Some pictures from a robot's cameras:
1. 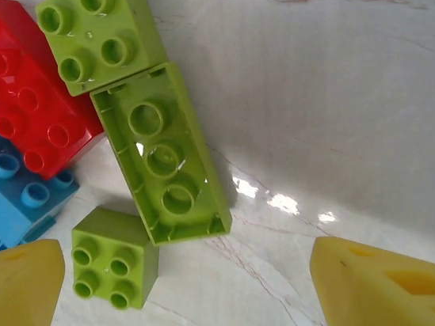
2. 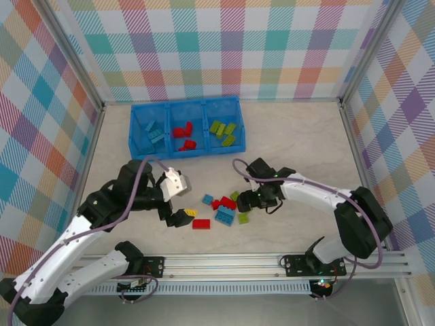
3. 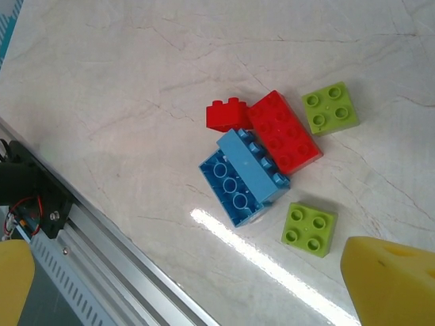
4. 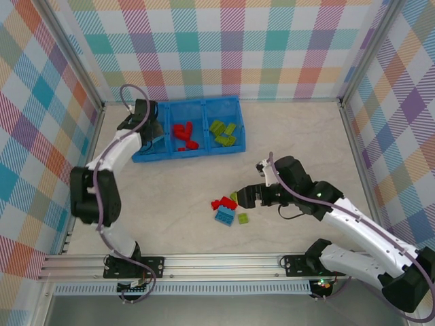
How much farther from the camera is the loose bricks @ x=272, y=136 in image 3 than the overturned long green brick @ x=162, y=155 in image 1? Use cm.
14 centimeters.
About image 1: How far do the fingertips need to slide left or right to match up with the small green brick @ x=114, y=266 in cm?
Left 3 centimeters.
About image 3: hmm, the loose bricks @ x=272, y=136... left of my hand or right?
Right.
